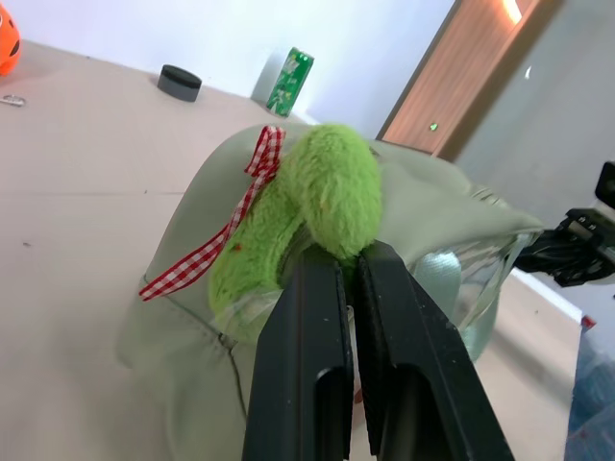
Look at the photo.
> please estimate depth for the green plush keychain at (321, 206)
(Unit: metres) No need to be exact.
0.09
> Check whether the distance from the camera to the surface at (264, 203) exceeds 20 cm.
No.
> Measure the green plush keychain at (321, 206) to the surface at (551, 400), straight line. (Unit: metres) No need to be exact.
0.42
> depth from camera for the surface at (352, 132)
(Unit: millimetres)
94
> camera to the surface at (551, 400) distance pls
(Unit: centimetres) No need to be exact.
38
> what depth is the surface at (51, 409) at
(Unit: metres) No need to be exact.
0.16
